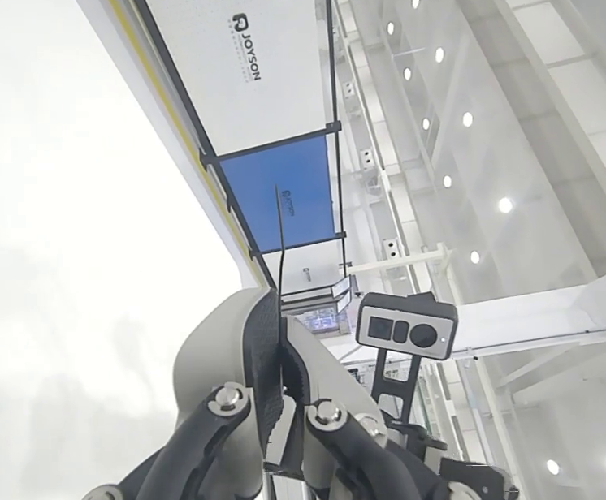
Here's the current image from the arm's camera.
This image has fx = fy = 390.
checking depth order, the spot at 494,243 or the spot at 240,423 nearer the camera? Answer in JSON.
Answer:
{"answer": "spot at 240,423"}
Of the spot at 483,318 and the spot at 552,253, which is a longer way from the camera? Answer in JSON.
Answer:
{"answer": "spot at 552,253"}
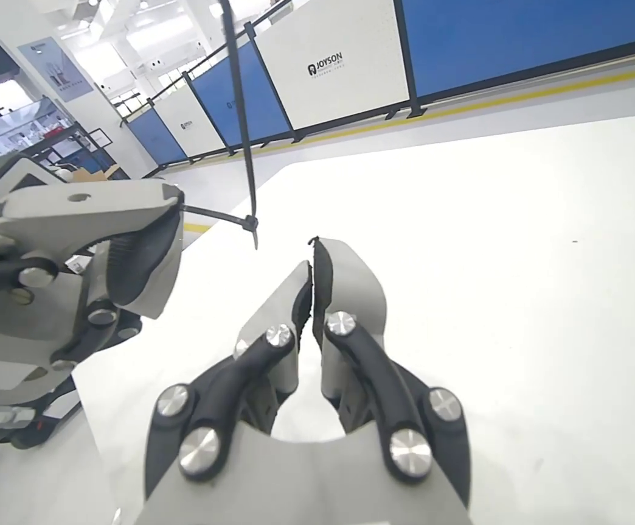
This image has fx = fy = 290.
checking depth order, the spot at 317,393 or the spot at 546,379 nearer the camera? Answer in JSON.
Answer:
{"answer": "spot at 546,379"}
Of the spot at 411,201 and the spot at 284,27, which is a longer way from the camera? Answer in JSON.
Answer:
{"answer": "spot at 284,27"}
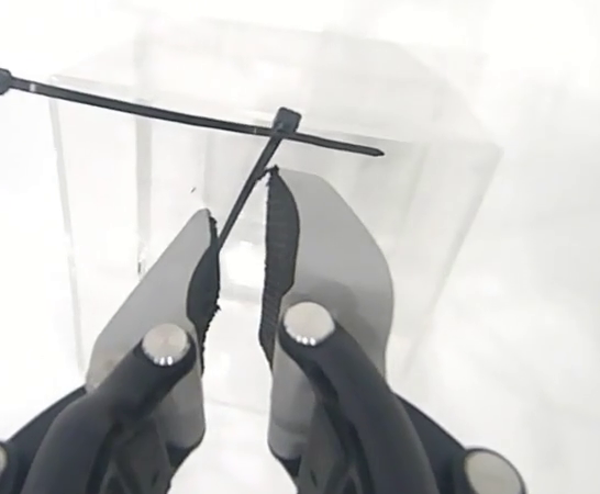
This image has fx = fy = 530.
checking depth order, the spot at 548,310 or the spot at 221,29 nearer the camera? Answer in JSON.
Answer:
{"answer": "spot at 221,29"}
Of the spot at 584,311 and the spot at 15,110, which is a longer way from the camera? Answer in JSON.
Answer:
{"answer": "spot at 584,311"}
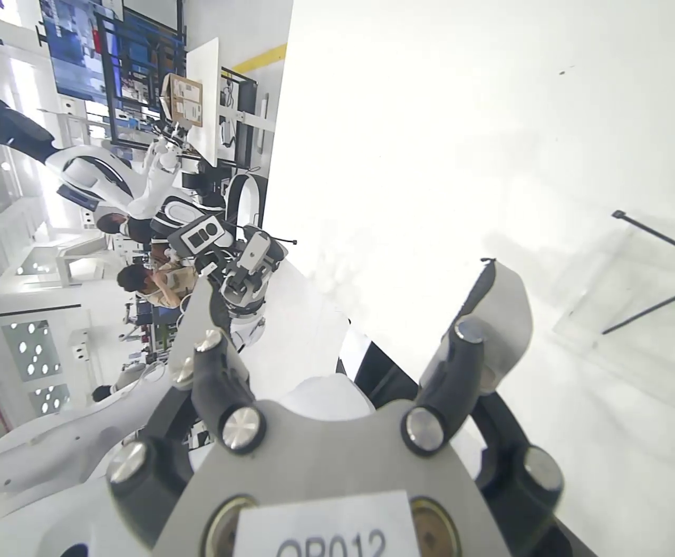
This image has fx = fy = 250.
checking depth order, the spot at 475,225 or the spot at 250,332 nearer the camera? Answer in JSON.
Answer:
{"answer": "spot at 475,225"}
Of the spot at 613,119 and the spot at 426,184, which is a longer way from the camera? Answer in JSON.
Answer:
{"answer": "spot at 426,184"}
